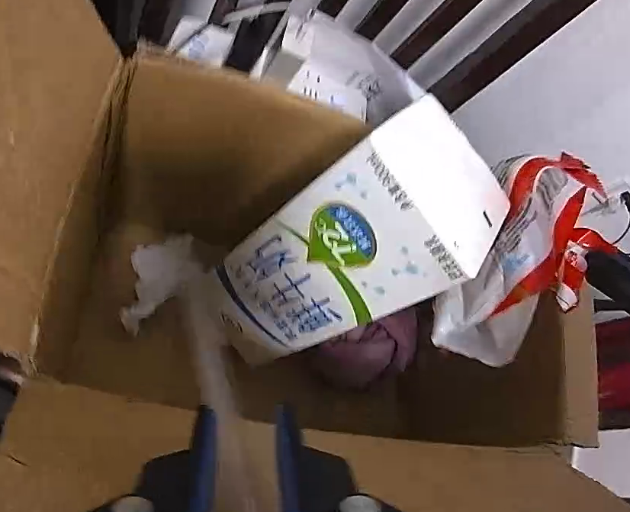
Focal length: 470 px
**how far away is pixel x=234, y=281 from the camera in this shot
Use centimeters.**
29 centimeters.

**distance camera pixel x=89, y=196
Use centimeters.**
20 centimeters.

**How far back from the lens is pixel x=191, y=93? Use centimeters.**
22 centimeters.

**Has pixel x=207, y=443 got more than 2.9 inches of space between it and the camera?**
Yes.

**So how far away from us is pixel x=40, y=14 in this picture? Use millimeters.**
130 millimeters.

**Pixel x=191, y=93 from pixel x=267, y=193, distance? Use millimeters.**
94 millimeters.

